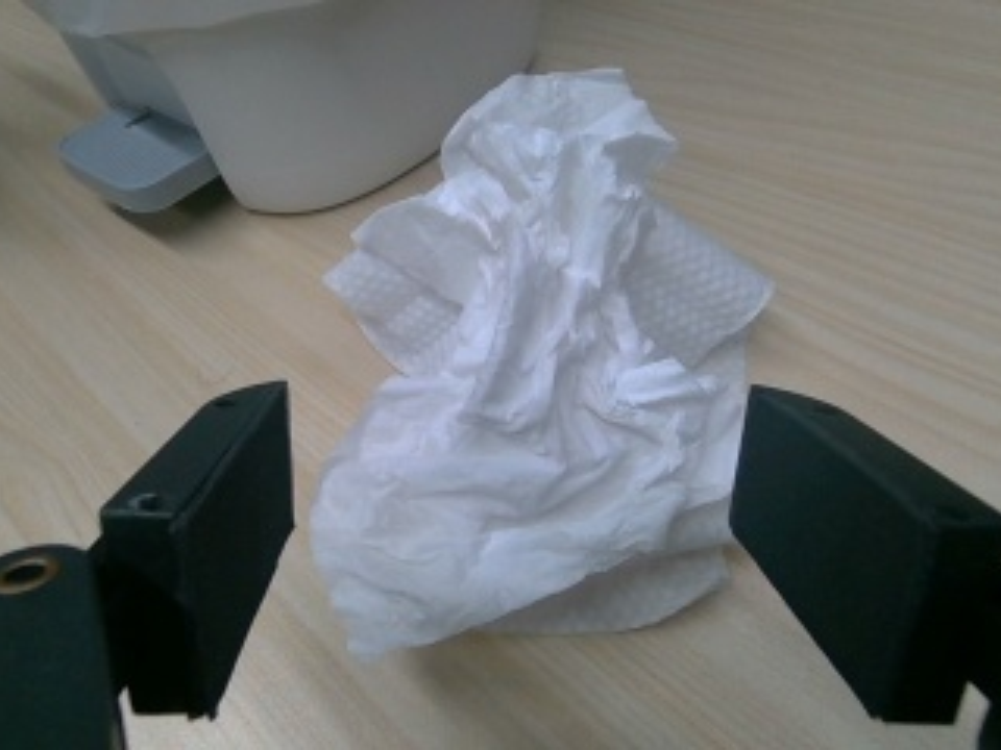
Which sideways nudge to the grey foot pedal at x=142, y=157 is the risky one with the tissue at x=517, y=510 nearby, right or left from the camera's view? right
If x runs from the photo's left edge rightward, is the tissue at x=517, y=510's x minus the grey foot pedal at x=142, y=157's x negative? no
